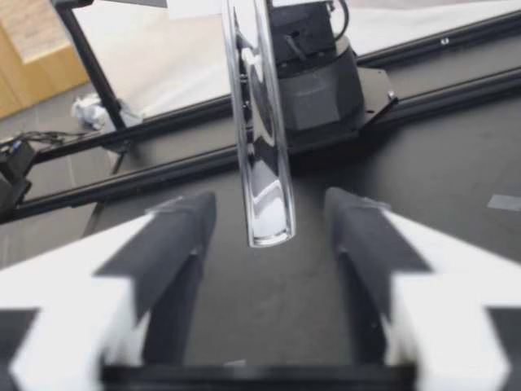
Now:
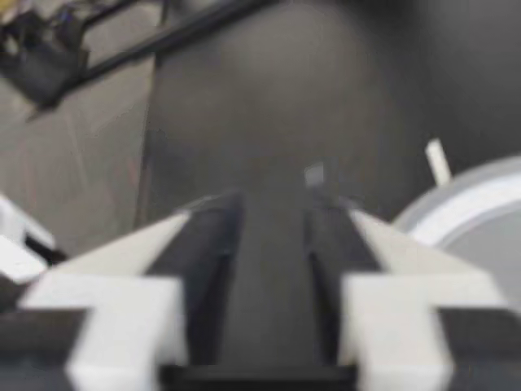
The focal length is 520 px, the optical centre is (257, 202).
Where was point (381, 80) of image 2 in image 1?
[322, 274]
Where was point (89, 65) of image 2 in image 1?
[27, 197]
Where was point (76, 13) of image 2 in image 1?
[32, 143]
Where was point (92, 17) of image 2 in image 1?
[46, 150]
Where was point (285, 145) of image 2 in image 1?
[208, 327]
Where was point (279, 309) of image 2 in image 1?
out of view
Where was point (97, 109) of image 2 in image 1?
[20, 244]
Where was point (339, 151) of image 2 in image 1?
[265, 347]
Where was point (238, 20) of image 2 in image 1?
[189, 183]
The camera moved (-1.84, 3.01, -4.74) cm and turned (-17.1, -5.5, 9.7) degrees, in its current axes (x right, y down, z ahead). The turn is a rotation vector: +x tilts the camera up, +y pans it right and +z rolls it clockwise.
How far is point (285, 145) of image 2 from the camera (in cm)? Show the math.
In image 1: (208, 327)
Lens distortion: small
With the camera's turn undone = (208, 327) rotated by (17.1, 5.5, -9.7) degrees = (267, 172)
Disparity in y = 172 − 145 = 27 px
Pixels from centre = 172 − 202 = -30 px
Depth = (focal length × move down − pixels from centre × move ahead) / disparity = (520 × 3.01 − (-30) × (-4.74)) / 27 = (1565.2 − 142.2) / 27 = 1423 / 27 = 52.7 cm
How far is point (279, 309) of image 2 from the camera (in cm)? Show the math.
In image 1: out of view, so can't triangulate
Depth ≈ 41.8 cm
